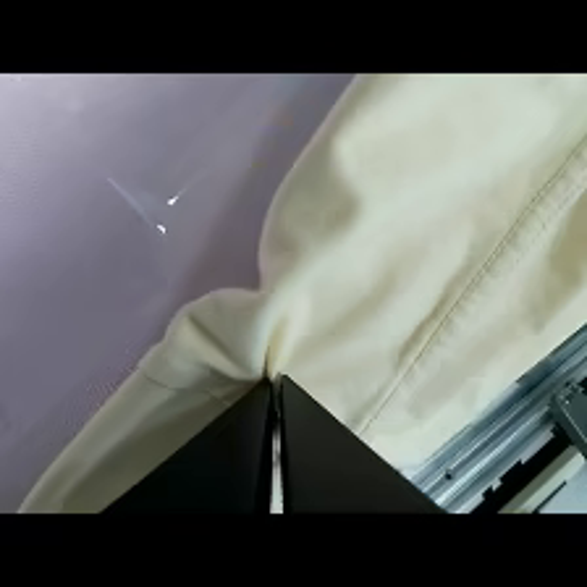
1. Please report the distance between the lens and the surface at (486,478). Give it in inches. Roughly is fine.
About 23 inches
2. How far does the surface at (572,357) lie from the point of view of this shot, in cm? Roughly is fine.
About 59 centimeters
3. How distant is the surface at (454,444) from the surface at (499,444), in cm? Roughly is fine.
About 7 centimeters
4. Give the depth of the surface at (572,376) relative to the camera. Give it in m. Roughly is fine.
About 0.59 meters
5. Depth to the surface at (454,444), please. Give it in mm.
About 522 millimeters
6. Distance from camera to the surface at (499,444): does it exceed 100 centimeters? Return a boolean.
False
